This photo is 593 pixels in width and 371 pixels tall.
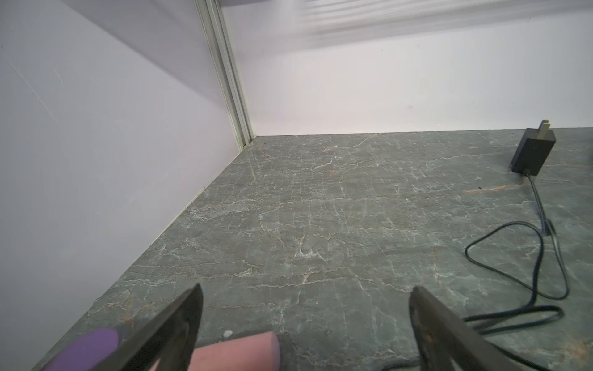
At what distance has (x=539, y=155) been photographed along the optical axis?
27.0 cm

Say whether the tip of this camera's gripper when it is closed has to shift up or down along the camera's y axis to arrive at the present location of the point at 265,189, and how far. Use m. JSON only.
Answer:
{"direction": "up", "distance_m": 0.040}

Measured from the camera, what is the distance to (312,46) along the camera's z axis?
428 millimetres

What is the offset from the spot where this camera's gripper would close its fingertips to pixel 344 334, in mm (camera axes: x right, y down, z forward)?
(37, 64, 75)

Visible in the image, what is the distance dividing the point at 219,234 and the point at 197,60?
1.127ft

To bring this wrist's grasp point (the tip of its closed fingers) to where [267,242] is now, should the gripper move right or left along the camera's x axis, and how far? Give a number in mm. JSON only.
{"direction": "left", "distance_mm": 40}

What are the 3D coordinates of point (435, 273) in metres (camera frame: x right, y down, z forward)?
(0.127, 0.080, 0.197)

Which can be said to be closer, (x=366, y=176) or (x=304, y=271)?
(x=304, y=271)

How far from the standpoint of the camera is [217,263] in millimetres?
242

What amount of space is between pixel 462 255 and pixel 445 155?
0.655 feet

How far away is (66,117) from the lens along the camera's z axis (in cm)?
24.2

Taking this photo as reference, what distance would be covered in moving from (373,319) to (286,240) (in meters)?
0.119

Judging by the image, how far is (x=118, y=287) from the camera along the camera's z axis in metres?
0.235

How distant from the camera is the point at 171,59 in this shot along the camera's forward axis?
0.368 meters

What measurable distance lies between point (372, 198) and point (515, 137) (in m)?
0.299

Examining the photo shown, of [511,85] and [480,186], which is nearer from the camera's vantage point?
[480,186]

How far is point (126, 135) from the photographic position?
11.84 inches

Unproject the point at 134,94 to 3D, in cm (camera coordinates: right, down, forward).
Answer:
(-24.7, -12.2, 31.0)

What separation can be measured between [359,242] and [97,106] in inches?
14.40

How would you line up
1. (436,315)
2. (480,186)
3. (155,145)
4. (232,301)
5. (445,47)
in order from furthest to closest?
(445,47)
(155,145)
(480,186)
(232,301)
(436,315)

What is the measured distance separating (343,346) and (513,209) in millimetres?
246

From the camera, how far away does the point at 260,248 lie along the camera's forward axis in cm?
25.0

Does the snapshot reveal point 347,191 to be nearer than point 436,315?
No

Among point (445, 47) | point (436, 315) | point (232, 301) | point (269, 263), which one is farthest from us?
point (445, 47)

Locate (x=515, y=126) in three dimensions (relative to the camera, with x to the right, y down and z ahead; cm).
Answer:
(41.7, -10.1, 40.4)

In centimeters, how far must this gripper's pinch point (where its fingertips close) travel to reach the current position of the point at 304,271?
12.9

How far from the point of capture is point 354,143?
0.433 metres
